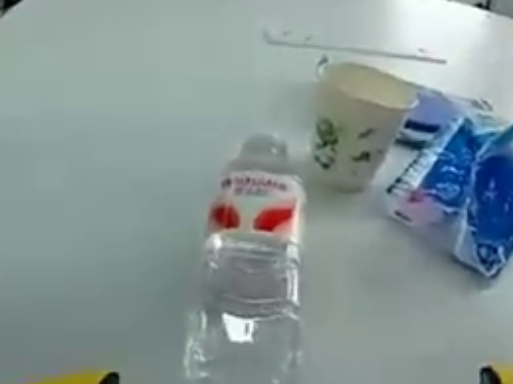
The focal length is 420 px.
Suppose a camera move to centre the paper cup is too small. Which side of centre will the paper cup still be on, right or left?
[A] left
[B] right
[B]
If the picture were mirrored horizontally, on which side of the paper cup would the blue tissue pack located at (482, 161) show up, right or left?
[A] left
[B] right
[A]
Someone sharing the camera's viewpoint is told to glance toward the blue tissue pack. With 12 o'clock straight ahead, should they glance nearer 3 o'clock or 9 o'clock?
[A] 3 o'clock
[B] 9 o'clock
[A]
